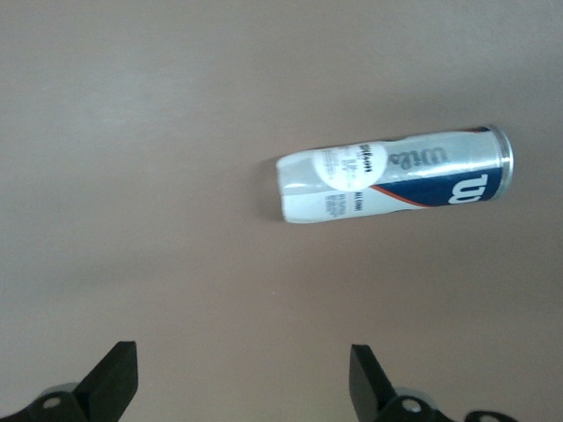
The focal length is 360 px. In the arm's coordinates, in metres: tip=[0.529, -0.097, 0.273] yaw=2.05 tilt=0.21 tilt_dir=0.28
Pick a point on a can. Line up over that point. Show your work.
Can: at (452, 167)
Going straight down, the gripper lands at: (267, 214)
Error right in the picture: about 0.175 m
Error up in the picture: about 0.063 m
Picture right, in the arm's axes = (cos(yaw), sin(yaw)) = (cos(2.05), sin(2.05)) = (-0.461, 0.887)
Picture up, in the arm's axes = (-sin(yaw), cos(yaw)) = (-0.887, -0.461)
Move = error right * picture right + error up * picture up = 0.175 * (-0.461, 0.887) + 0.063 * (-0.887, -0.461) = (-0.137, 0.126) m
Target = tip + move = (0.529, -0.097) + (-0.137, 0.126) = (0.392, 0.029) m
Length of the move = sqrt((-0.137)^2 + 0.126^2) = 0.186 m
Lined up before the move (within 0.02 m)? 0.186 >= 0.02, so no
